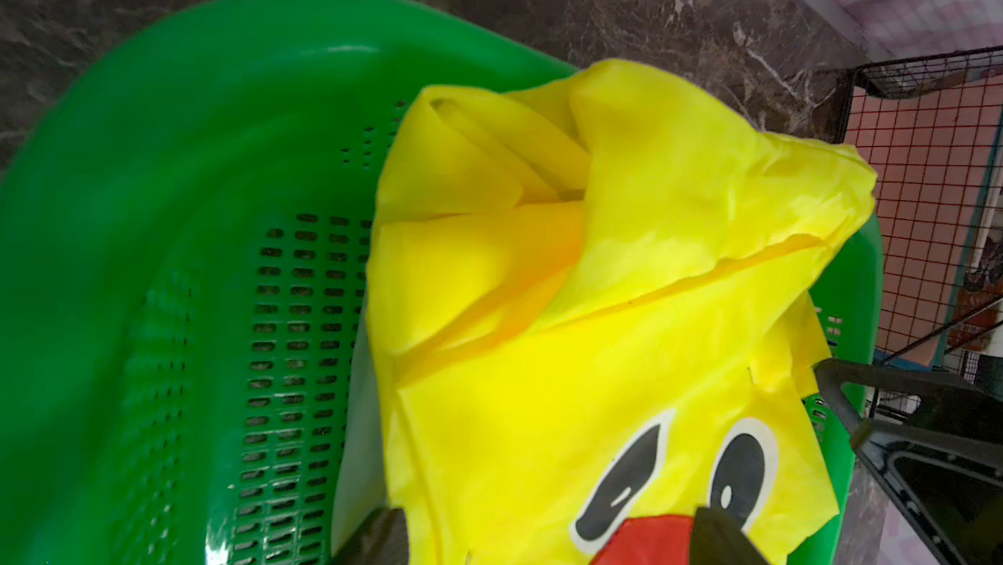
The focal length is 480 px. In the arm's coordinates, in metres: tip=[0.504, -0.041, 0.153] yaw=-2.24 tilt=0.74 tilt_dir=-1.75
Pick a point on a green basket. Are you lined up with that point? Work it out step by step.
Green basket: at (86, 348)
Where the gripper would land, going straight down: (346, 353)
Error right in the picture ≈ -0.067 m
Error up in the picture ≈ 0.036 m
Picture right, in the arm's axes = (cos(yaw), sin(yaw)) = (cos(-2.24), sin(-2.24)) = (-0.620, -0.784)
Picture up, in the arm's axes = (-sin(yaw), cos(yaw)) = (0.784, -0.620)
Move = error right × picture right + error up × picture up = -0.067 × (-0.620, -0.784) + 0.036 × (0.784, -0.620) = (0.070, 0.030) m
Goal = tip + move = (0.504, -0.041) + (0.070, 0.030) = (0.574, -0.011) m
Distance to move = √(0.070² + 0.030²) = 0.076 m
Lined up (within 0.02 m)? 0.076 ≥ 0.02, so no
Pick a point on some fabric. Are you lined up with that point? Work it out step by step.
Fabric: at (643, 396)
Where the gripper would land, going straight down: (346, 353)
Error right in the picture ≈ 0.068 m
Error up in the picture ≈ -0.004 m
Picture right, in the arm's axes = (cos(yaw), sin(yaw)) = (cos(-2.24), sin(-2.24)) = (-0.620, -0.784)
Picture up, in the arm's axes = (-sin(yaw), cos(yaw)) = (0.784, -0.620)
Move = error right × picture right + error up × picture up = 0.068 × (-0.620, -0.784) + (-0.004) × (0.784, -0.620) = (-0.045, -0.051) m
Goal = tip + move = (0.504, -0.041) + (-0.045, -0.051) = (0.459, -0.092) m
Distance to move = √((-0.045)² + (-0.051)²) = 0.068 m
Lined up (within 0.02 m)? 0.068 ≥ 0.02, so no
